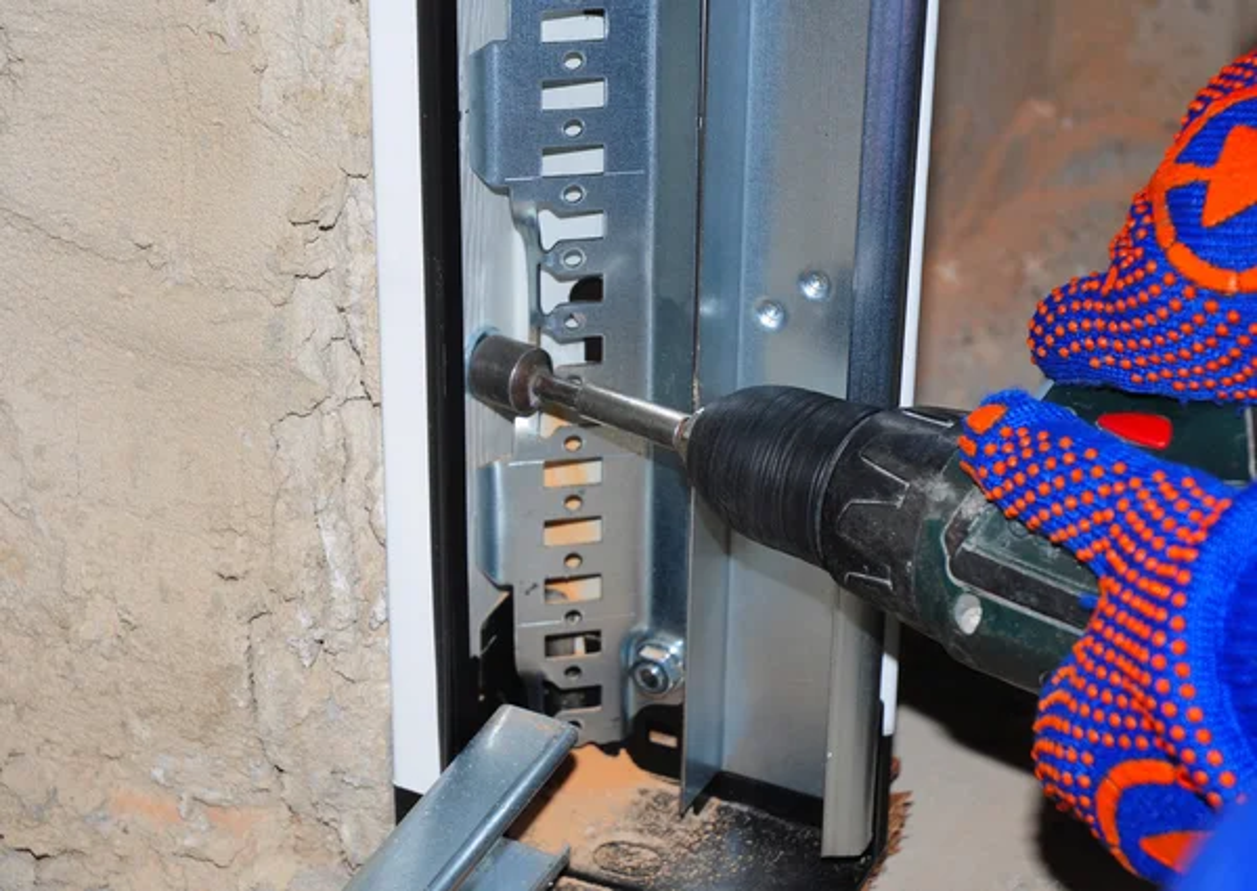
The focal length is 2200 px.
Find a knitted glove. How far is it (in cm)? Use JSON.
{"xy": [1142, 627], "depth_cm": 49.6}
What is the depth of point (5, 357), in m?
0.73
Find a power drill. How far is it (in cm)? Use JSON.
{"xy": [883, 497], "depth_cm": 57.0}
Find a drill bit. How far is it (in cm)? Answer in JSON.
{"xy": [549, 390], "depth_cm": 66.8}
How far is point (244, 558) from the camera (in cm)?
70.3
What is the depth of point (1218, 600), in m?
0.48
